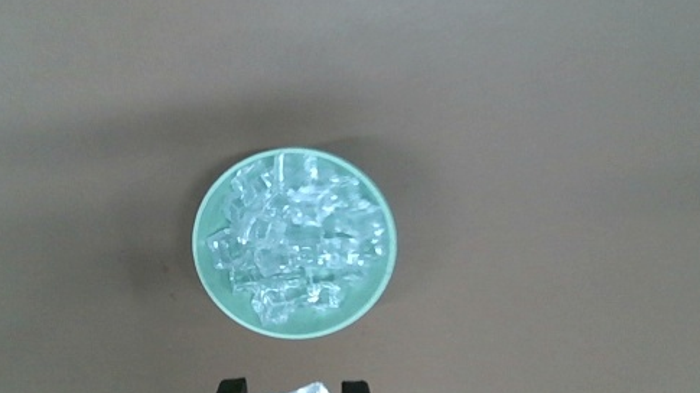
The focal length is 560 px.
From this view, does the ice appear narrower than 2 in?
no
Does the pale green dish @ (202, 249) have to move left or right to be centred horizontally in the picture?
right
